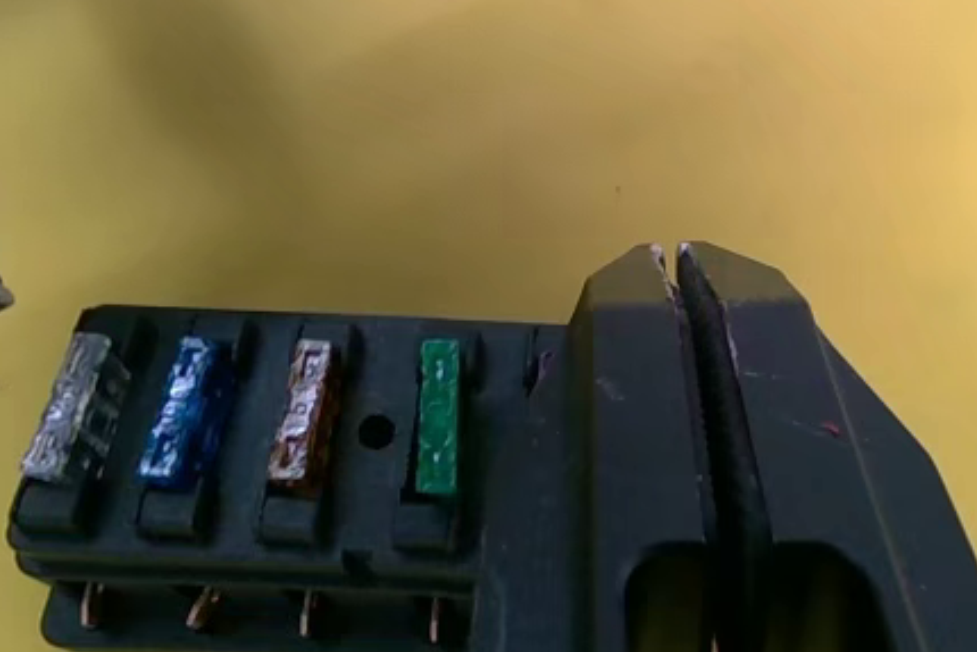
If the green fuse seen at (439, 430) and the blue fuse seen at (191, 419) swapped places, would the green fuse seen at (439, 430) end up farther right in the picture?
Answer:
no
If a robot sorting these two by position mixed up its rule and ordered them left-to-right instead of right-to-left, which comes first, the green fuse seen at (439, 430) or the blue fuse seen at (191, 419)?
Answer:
the blue fuse
